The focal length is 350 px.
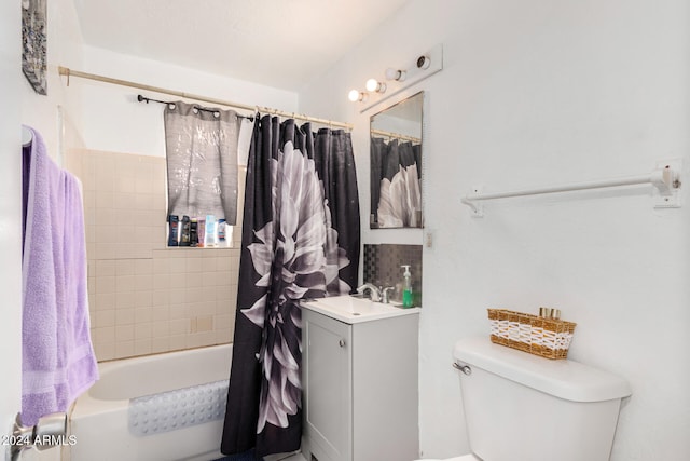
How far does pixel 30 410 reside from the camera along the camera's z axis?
2.64 ft

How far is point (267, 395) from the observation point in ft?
6.34

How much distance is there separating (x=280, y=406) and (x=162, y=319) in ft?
4.08

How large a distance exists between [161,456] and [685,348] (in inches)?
89.7

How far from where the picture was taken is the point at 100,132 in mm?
2447

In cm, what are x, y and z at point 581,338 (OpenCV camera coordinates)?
(78, 36, 116)

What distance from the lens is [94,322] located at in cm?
241

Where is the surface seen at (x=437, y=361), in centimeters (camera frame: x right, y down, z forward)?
(45, 64, 172)

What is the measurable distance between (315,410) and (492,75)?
185cm

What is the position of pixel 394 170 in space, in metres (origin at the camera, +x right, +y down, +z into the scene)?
(0.28, -0.34, 2.01)

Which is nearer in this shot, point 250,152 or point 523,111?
point 523,111

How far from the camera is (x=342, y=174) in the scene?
224 centimetres

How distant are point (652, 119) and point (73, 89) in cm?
269

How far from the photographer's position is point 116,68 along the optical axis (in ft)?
8.04

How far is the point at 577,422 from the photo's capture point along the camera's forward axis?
96 cm

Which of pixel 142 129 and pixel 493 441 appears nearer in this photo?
pixel 493 441

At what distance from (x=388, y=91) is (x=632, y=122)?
125 cm

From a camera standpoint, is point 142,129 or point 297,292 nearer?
point 297,292

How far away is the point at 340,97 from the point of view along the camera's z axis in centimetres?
249

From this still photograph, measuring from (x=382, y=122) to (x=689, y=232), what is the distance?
1.49 metres

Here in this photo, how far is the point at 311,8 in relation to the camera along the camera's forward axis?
1.91m

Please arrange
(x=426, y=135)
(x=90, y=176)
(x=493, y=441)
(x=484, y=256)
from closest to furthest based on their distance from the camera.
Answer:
(x=493, y=441), (x=484, y=256), (x=426, y=135), (x=90, y=176)

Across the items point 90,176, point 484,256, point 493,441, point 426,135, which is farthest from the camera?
point 90,176
